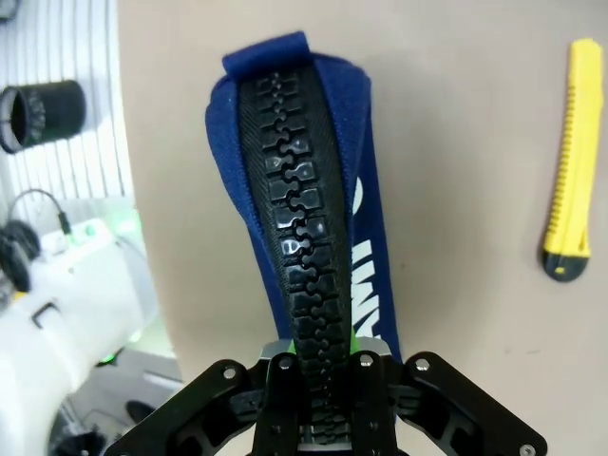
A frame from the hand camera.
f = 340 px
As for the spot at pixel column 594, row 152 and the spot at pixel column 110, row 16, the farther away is the spot at pixel column 110, row 16.
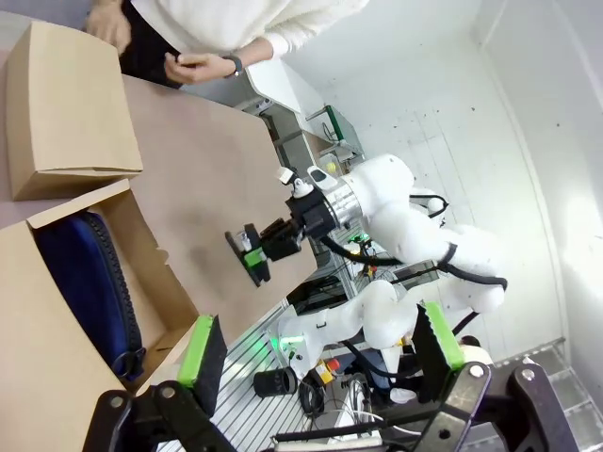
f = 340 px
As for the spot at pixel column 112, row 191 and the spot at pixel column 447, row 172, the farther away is the spot at pixel column 447, row 172.
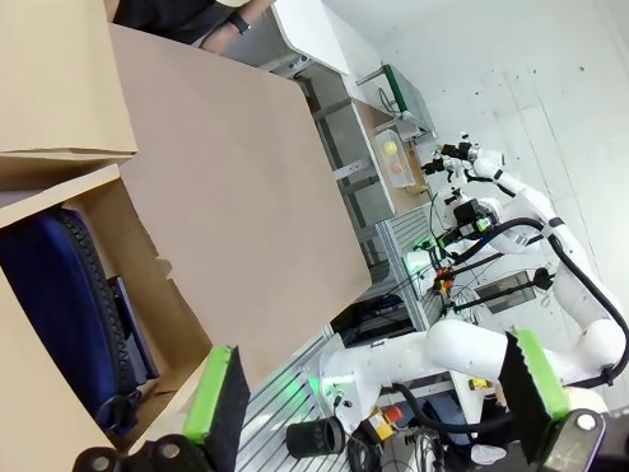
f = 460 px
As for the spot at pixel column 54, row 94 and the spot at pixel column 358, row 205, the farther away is the spot at pixel column 358, row 205.
